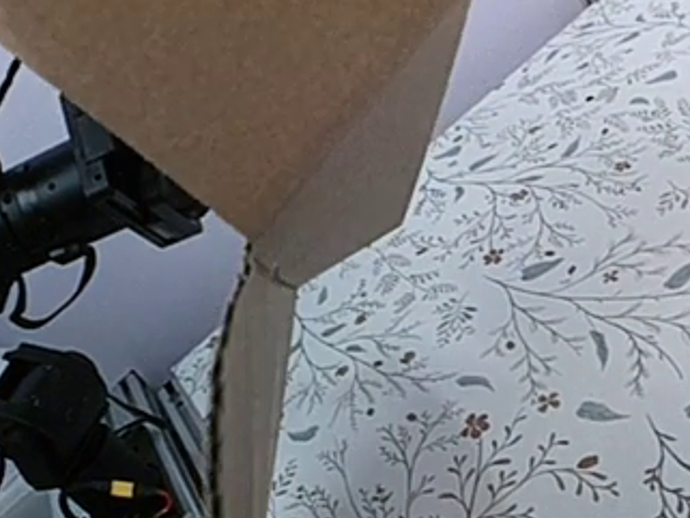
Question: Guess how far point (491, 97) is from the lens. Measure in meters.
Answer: It's about 0.784 m away.

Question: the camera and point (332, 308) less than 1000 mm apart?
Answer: Yes.

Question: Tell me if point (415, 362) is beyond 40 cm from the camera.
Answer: Yes.

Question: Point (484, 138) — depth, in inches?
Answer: Looks like 28.1 in.

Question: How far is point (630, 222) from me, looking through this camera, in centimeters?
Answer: 48.6 cm.

